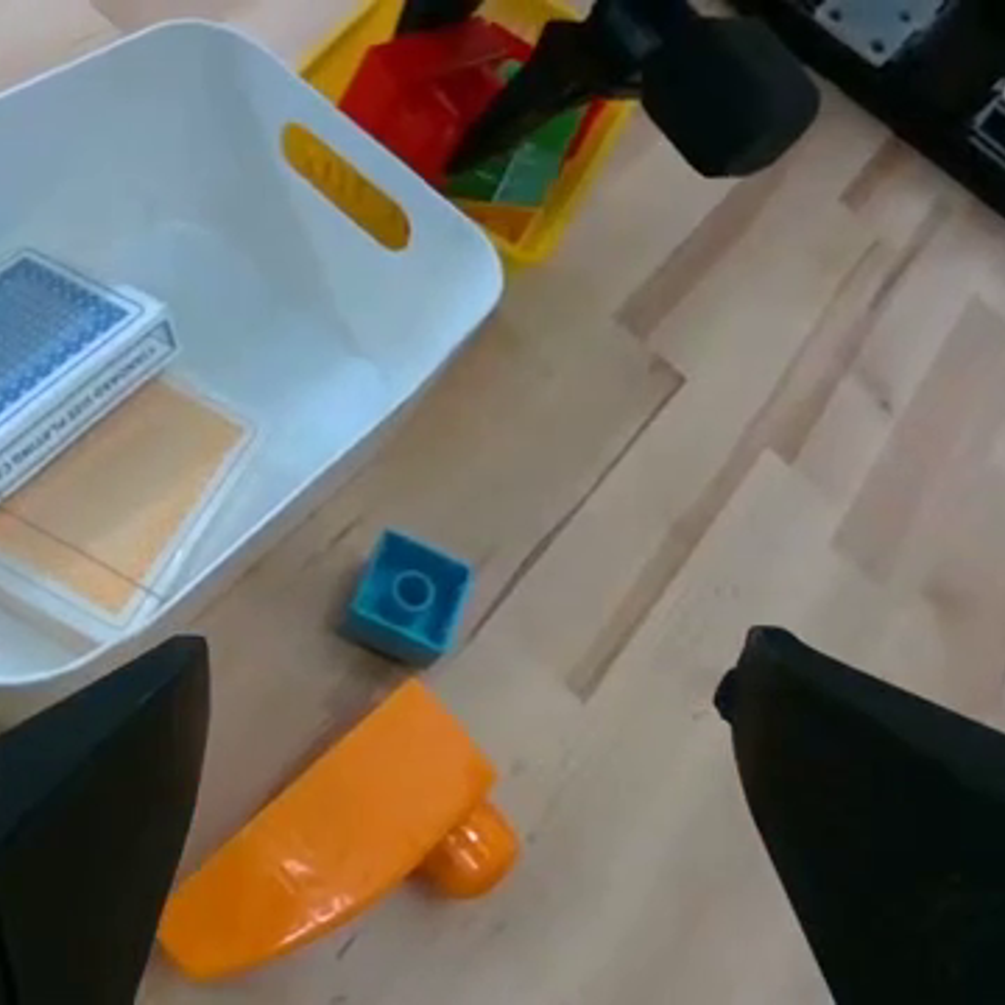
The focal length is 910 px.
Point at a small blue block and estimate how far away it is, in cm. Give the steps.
Location: (408, 593)
Opposite edges: (386, 654), (434, 547)
Size in the image = sqrt((434 - 386)^2 + (654 - 547)^2) = 117 px
Actual size: about 3.7 cm
Distance = focal length * actual size / size in the image = 910 * 3.7 / 117 = 28.8 cm
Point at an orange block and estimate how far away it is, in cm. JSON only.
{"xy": [322, 858], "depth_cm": 23.0}
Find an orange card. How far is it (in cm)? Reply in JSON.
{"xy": [127, 509], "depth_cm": 26.6}
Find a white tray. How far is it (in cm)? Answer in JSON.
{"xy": [408, 266], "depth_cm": 29.7}
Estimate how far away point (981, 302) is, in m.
0.480
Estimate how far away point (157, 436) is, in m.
0.279
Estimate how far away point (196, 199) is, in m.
0.332
